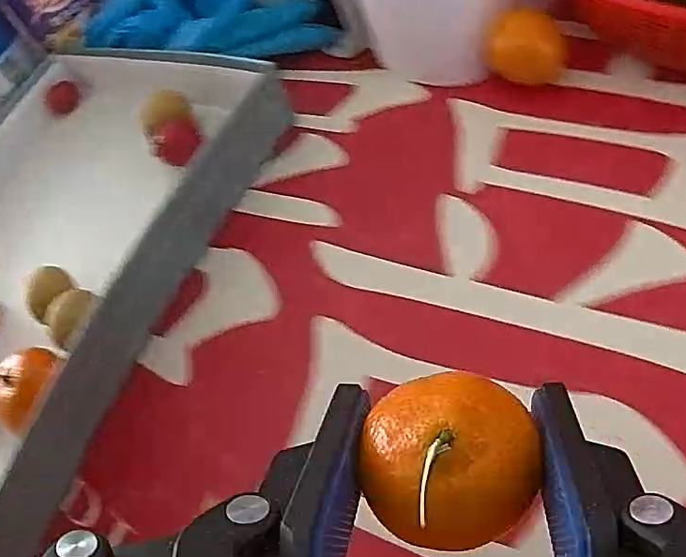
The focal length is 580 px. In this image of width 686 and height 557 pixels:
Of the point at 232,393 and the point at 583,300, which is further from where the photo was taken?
the point at 232,393

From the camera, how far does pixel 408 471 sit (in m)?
0.09

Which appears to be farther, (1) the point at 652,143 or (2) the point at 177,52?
(2) the point at 177,52

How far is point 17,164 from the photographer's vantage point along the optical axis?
0.34 m

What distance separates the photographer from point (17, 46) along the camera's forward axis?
32.1cm

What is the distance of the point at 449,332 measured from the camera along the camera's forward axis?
0.610ft

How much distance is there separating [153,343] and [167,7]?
19.4 centimetres

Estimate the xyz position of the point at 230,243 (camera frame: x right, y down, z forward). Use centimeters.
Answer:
(-4.7, -1.4, 23.9)

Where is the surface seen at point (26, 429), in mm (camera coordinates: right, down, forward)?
(-114, 53, 179)

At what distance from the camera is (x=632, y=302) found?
0.555 ft

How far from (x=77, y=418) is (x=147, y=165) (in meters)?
0.14

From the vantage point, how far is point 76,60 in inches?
12.87

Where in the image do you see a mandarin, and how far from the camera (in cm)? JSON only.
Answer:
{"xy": [450, 461], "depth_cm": 9.2}

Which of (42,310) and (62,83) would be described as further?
(62,83)

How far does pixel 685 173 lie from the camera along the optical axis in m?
0.19

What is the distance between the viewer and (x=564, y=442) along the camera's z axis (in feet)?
0.29

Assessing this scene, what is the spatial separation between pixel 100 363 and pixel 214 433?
52 mm

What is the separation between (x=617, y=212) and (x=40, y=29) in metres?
0.36
